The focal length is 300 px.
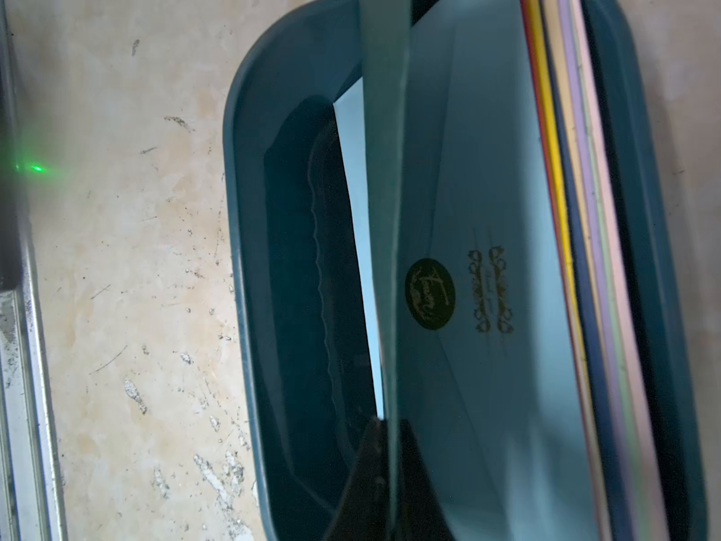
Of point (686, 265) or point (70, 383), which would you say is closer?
point (686, 265)

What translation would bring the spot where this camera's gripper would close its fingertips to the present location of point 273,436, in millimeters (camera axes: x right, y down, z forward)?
(-43, 17, 36)

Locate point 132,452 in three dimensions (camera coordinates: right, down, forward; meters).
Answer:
(-0.163, 0.121, 0.230)

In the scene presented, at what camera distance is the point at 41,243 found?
0.249m

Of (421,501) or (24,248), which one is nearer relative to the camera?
(421,501)

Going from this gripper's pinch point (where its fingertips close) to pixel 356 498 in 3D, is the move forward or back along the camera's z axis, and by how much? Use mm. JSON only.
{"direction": "back", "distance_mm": 27}

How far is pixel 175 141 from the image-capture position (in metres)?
0.220

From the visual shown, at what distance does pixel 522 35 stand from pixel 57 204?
0.323 metres

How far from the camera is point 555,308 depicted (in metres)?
0.089

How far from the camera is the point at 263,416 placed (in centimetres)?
12.8

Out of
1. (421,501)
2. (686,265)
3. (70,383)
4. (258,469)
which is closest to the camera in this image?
(421,501)

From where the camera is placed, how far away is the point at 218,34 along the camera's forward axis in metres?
0.211

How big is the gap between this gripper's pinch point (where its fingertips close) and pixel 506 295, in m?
0.059

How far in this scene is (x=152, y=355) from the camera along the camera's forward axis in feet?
0.738

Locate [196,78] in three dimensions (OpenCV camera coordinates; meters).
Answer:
(-0.114, -0.125, 0.216)

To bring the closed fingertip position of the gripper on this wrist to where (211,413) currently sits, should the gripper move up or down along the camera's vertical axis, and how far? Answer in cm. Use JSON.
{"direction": "down", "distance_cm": 4.2}

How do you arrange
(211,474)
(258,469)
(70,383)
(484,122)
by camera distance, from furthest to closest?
(70,383) → (211,474) → (258,469) → (484,122)

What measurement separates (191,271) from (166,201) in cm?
5.0

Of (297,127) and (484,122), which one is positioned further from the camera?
(297,127)

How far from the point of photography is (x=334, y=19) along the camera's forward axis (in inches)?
4.49

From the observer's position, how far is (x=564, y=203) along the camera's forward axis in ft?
0.278

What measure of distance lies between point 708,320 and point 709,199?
5.9 centimetres

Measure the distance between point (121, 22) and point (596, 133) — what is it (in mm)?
315

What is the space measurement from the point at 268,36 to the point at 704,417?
0.865 ft

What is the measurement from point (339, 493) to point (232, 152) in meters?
0.158

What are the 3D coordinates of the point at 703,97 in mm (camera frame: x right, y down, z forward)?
(180, -85, 145)

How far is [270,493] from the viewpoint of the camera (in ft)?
0.415
